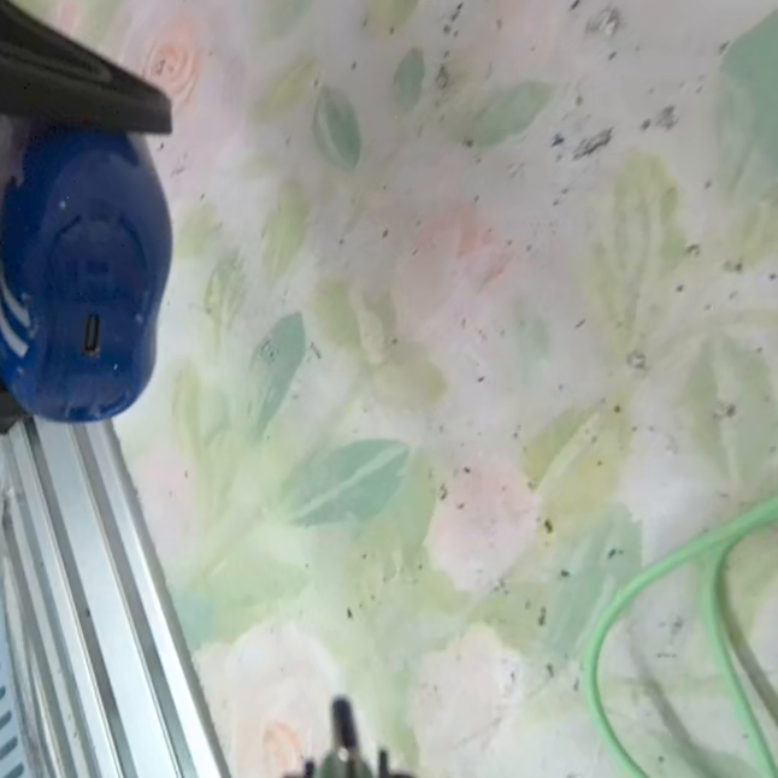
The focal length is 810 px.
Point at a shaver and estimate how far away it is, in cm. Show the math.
Location: (77, 276)
Edges: (58, 420), (94, 130)
Span in the image = √((94 - 58)² + (420 - 130)²) = 292 px
Actual span ≈ 5.7 cm
Distance = focal length × actual span / span in the image = 810 × 5.7 / 292 = 15.8 cm
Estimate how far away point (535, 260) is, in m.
0.25
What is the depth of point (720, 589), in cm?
20.8
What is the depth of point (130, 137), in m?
0.17
